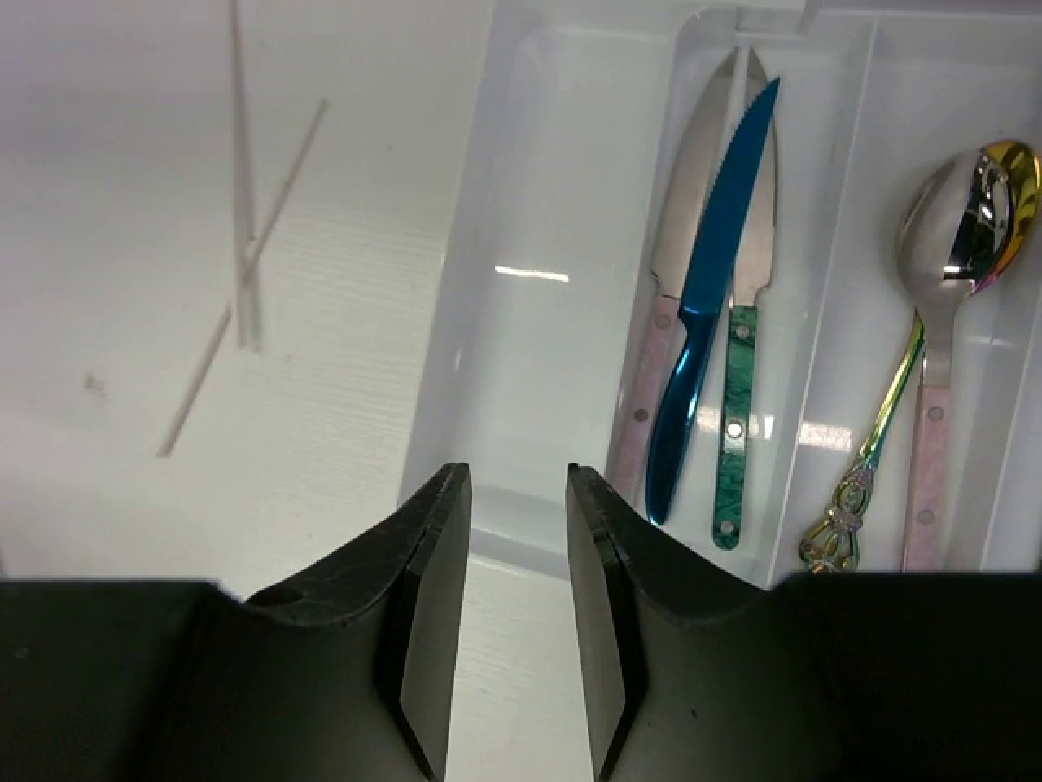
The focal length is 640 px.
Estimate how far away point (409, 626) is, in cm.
7.7
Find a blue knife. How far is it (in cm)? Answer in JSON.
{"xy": [718, 240], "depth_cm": 29.9}
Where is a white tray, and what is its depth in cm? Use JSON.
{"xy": [591, 88], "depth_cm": 31.8}
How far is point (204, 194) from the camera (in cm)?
37.6
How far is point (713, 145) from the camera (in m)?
0.302
